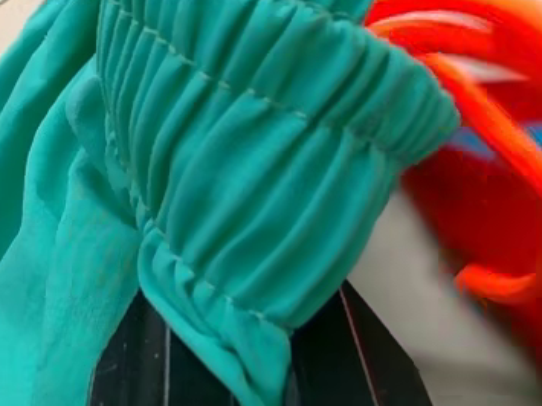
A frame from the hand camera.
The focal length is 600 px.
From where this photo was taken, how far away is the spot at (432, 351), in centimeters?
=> 14.7 cm.
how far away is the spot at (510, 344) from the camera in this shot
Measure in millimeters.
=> 140 mm.
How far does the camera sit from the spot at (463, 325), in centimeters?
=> 14.7 cm.
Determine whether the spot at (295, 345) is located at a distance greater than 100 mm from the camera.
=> No.
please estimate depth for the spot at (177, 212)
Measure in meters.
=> 0.065 m.
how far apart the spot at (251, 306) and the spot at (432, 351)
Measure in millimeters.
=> 95 mm.
